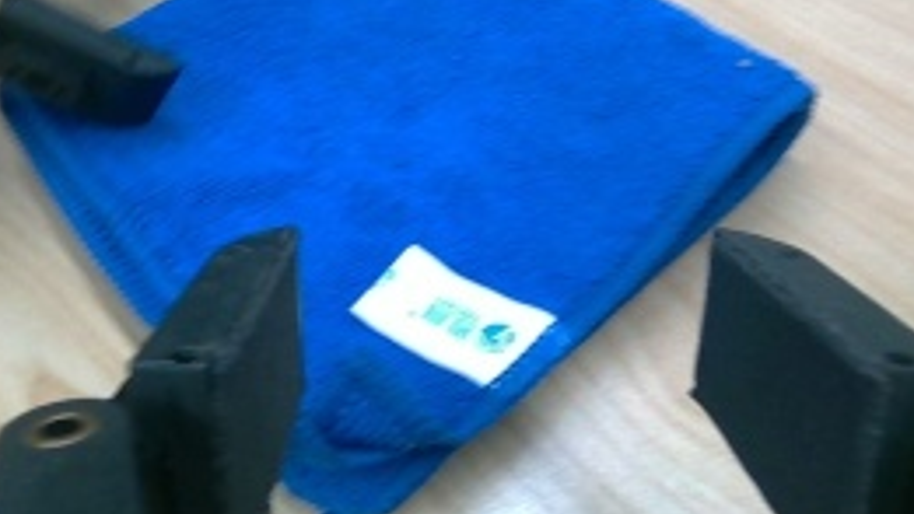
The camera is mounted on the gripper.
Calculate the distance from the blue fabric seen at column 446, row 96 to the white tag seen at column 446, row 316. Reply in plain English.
It's about 6.2 centimeters.
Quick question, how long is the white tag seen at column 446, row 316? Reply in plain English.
Approximately 3.3 centimeters.
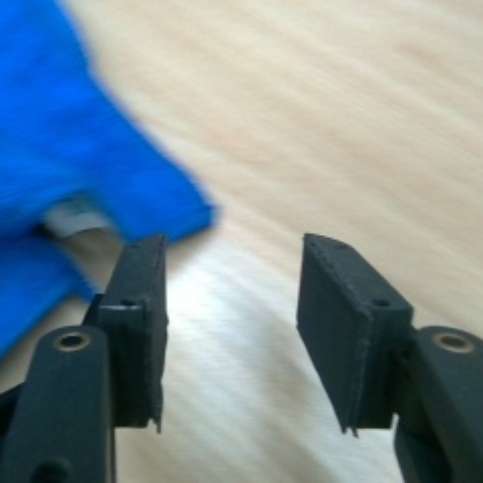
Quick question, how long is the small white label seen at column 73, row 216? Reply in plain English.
Approximately 1.7 centimeters.
